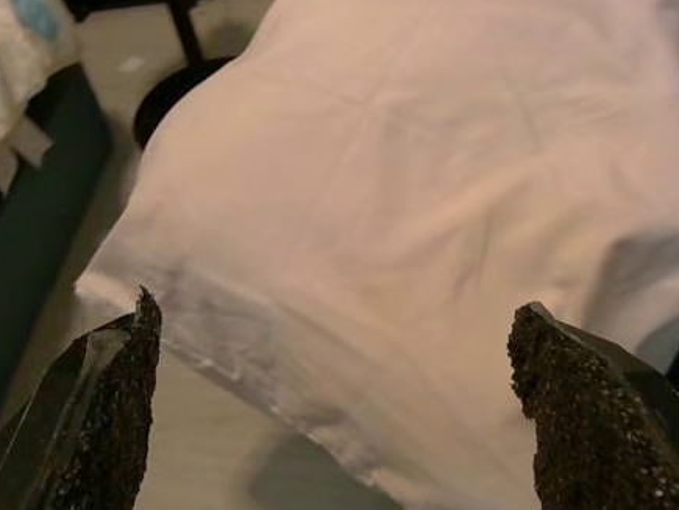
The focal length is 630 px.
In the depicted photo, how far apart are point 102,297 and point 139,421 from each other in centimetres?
35.0

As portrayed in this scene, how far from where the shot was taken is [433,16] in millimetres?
351

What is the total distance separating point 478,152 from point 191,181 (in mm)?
154

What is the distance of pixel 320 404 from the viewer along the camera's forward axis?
0.330m

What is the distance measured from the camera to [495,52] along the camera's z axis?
33.8 centimetres

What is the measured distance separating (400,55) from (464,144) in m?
0.063

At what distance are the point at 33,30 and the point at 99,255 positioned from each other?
0.528m

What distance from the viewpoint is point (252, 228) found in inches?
12.98

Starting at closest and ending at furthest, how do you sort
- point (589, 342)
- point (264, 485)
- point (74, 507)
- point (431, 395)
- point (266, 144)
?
point (74, 507), point (589, 342), point (431, 395), point (266, 144), point (264, 485)

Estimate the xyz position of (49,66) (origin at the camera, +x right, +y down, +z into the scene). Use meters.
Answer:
(-0.381, -0.248, 0.801)

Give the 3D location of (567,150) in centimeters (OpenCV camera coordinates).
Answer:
(10.8, -5.0, 31.4)

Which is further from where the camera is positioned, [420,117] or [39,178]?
[39,178]

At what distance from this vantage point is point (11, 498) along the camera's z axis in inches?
2.50

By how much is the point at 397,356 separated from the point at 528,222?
0.286 feet

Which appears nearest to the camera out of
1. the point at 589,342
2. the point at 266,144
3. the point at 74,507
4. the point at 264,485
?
the point at 74,507

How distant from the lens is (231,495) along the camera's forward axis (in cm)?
79.4

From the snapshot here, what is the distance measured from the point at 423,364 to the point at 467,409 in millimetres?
27

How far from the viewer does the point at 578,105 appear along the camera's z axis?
323 mm

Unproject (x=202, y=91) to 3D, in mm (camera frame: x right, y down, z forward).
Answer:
(-85, -101, 384)

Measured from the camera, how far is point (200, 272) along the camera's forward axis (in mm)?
345

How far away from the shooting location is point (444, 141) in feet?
1.053

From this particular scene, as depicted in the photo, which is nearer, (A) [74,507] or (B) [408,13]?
(A) [74,507]

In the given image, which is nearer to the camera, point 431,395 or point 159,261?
point 431,395
